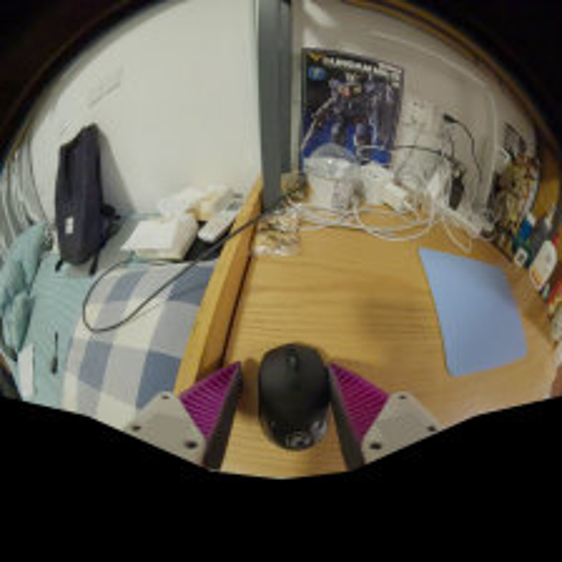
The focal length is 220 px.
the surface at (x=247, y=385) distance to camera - 19.7 cm
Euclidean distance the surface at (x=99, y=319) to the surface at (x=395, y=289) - 47.6 cm
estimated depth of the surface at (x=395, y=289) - 26.0 cm
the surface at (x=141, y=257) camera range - 42.6 cm
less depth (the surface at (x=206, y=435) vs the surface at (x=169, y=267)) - The surface at (x=206, y=435)
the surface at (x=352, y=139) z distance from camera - 35.0 cm
